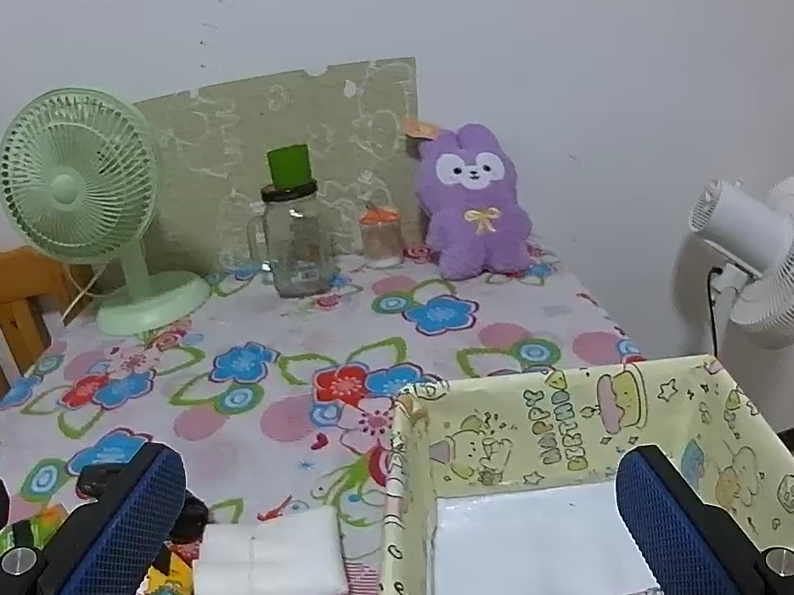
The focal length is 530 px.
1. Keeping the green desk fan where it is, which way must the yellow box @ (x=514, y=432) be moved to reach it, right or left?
Left.
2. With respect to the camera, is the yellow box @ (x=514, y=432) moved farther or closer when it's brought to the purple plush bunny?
Farther.
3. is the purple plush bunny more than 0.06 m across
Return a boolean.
True
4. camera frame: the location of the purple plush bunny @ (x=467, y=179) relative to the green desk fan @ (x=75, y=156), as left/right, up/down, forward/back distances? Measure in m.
0.446 m right, 0.002 m down, 0.179 m forward.
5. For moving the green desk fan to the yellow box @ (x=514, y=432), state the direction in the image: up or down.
Down.
